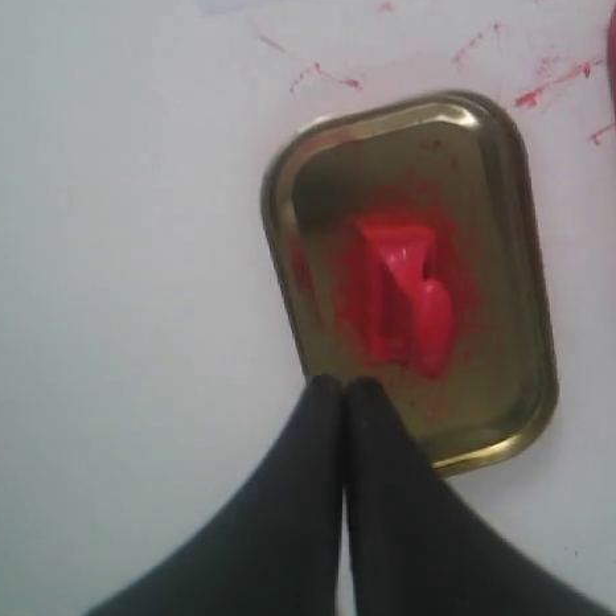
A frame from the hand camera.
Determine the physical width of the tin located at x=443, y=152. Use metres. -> 0.089 metres
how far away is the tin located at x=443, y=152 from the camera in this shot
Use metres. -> 0.212 metres
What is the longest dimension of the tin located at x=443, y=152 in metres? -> 0.133 metres
